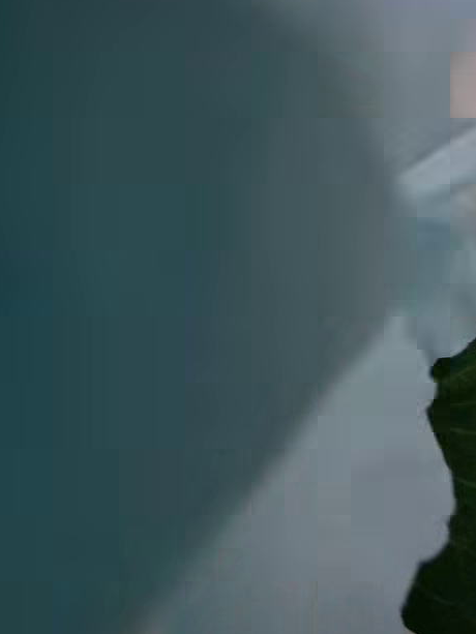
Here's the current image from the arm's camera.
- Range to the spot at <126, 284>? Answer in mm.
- 88 millimeters
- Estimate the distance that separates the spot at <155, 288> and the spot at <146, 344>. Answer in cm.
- 1.3 centimeters
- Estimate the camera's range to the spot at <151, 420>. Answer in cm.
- 8.7 centimeters
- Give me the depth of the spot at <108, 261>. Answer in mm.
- 87 millimeters
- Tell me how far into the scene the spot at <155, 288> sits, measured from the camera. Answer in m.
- 0.090 meters
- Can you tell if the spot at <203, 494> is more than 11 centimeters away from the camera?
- no
